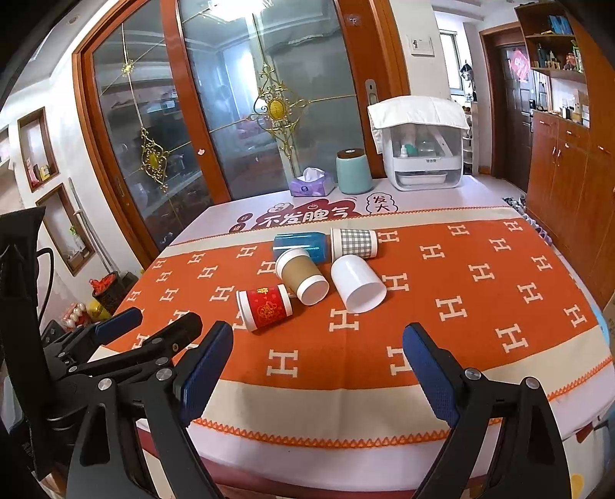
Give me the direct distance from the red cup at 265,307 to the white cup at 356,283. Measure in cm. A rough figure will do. 15 centimeters.
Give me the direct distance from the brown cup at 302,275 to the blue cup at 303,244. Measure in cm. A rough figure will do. 10 centimeters.
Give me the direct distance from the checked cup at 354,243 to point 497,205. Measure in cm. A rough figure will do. 52 centimeters.
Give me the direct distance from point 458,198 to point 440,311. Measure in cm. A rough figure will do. 48 centimeters.
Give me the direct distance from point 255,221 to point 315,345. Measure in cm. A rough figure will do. 54 centimeters.
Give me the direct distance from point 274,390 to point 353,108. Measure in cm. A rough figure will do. 93 centimeters.
